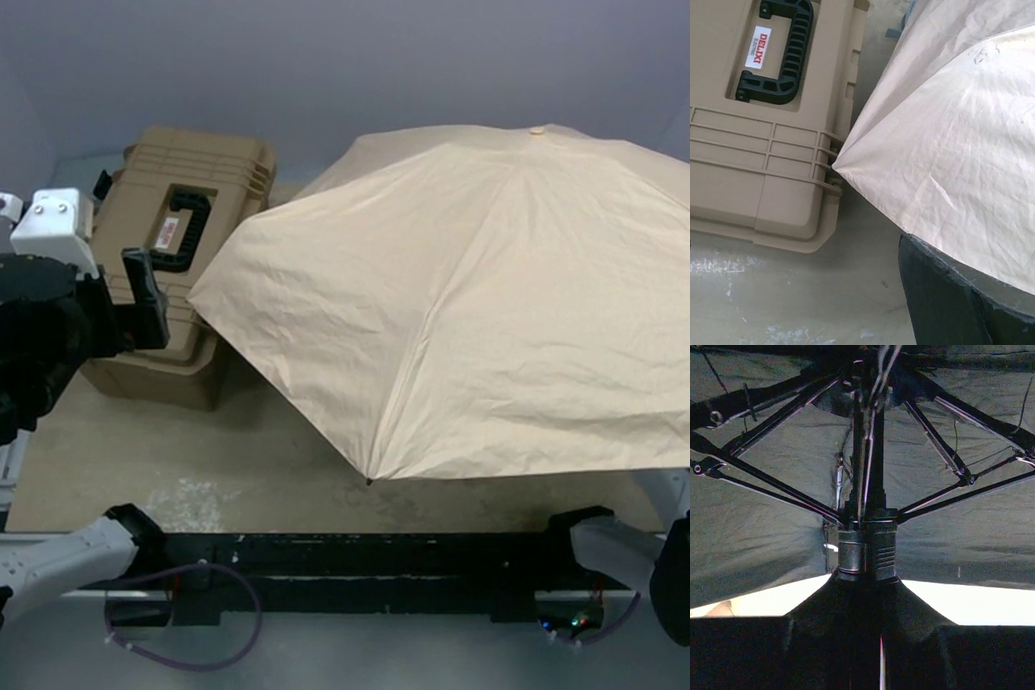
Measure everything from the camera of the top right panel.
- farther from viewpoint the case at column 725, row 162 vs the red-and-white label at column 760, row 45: red-and-white label
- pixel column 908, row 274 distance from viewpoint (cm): 13.6
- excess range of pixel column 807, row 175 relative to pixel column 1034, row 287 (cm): 15.0
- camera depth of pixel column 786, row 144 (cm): 34.5
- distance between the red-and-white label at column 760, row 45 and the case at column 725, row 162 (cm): 15.3
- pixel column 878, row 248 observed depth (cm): 55.3
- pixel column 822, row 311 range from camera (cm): 50.3
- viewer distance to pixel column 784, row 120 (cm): 35.2
